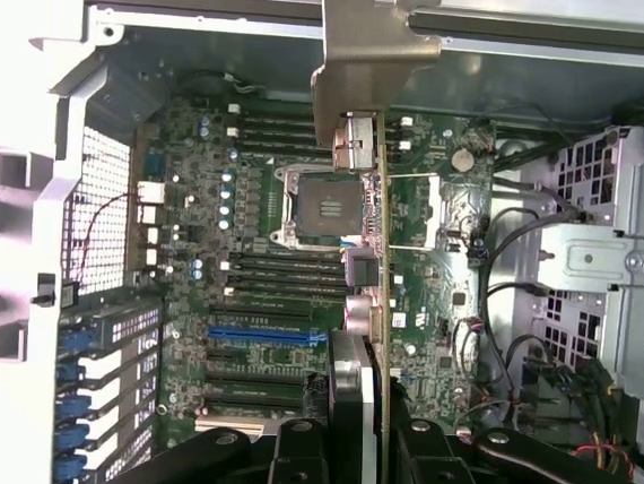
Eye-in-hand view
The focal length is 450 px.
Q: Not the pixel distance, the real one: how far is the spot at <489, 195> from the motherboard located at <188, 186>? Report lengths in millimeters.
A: 268
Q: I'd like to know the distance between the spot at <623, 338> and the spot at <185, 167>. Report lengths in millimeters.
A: 376
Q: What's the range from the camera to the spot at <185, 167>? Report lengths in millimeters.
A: 399
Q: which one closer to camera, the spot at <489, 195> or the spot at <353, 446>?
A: spot at <353, 446>
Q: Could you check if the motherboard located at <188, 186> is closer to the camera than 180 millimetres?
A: No
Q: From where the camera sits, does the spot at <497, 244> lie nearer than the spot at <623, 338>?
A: No
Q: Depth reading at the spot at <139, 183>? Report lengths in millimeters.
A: 369
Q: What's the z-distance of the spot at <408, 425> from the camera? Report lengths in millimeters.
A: 107
